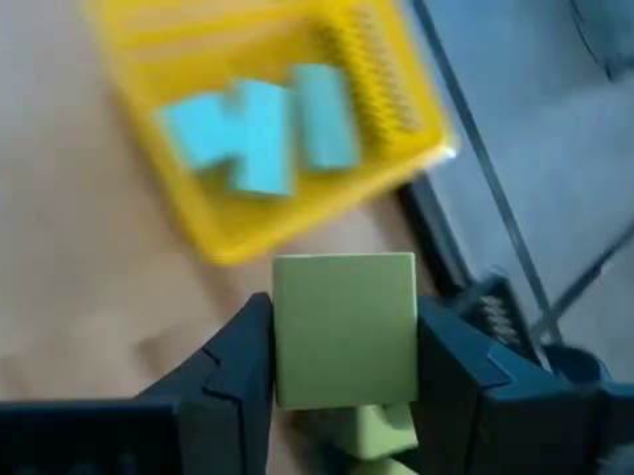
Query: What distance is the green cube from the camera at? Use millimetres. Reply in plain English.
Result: The green cube sits about 85 mm away.
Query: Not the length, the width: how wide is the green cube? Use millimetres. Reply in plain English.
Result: Best guess: 28 mm.
